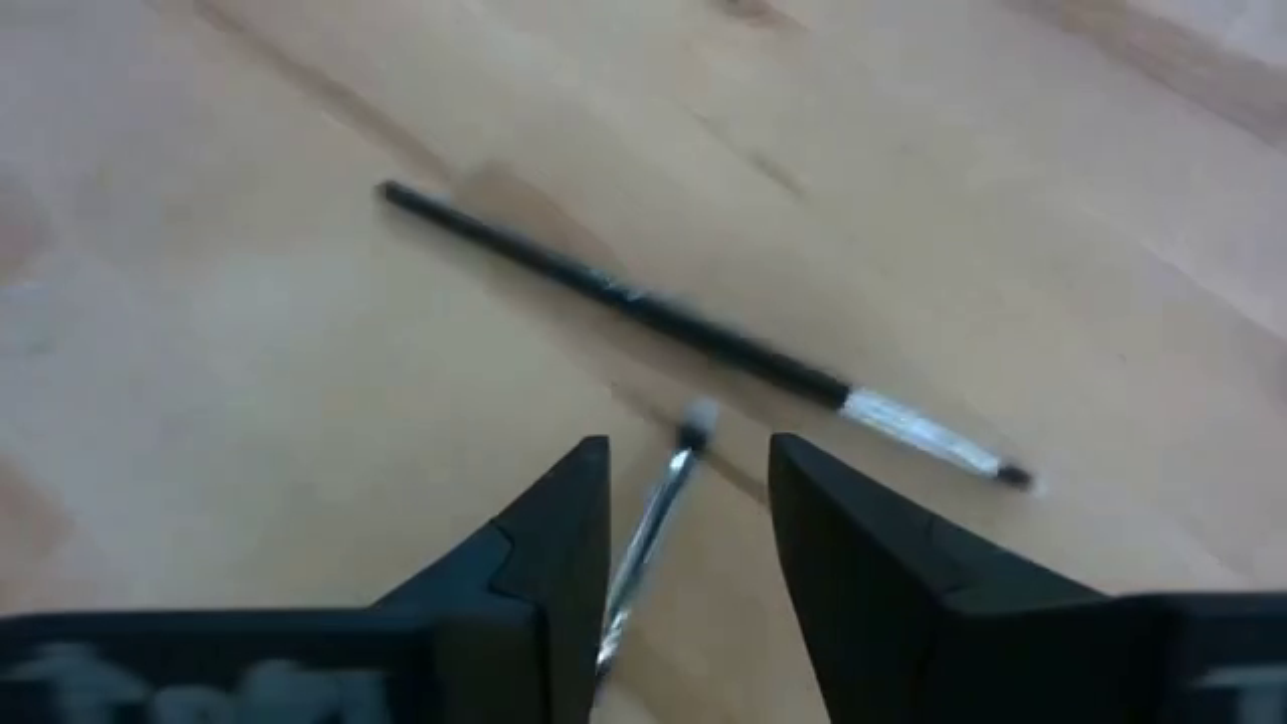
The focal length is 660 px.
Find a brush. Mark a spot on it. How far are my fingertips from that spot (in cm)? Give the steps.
Where the fingertips would meet: at (703, 467), depth: about 10.9 cm
Brush: at (712, 338), depth: about 13.5 cm
Ahead = object depth - fingertip depth = 13.5 - 10.9 = 2.6 cm
Right of the fingertips: about 0.4 cm
Down from the fingertips: about -2.2 cm
Total distance = sqrt(ahead^2 + right^2 + down^2) = sqrt(2.6^2 + 0.4^2 + (-2.2)^2) = 3.4 cm
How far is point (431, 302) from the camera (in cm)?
14.0
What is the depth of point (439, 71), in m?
0.148
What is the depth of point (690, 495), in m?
0.132
